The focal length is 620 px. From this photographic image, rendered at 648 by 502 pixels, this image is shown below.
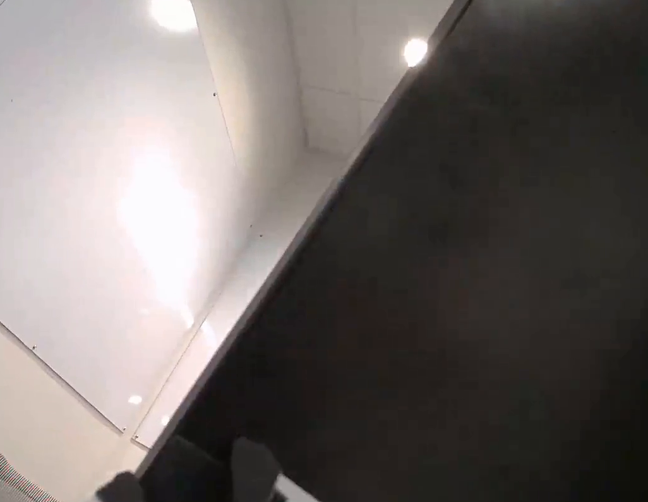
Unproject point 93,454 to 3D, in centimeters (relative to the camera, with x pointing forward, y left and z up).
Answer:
(229.8, 90.6, -81.1)

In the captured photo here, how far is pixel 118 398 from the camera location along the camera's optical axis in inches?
92.78

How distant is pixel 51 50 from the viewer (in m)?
1.549

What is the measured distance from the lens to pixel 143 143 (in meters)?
2.047

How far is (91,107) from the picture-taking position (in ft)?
5.782

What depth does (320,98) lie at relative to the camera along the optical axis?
3123 mm

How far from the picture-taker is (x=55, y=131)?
64.90 inches

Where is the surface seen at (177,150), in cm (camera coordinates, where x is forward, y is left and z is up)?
(226.7, 51.9, 38.6)

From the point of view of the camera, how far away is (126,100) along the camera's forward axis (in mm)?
1908

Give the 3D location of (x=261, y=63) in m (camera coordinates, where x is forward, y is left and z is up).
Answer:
(2.659, 0.245, 0.801)

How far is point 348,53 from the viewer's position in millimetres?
2817

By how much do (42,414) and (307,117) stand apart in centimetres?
203.5

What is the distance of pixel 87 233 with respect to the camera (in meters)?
1.901
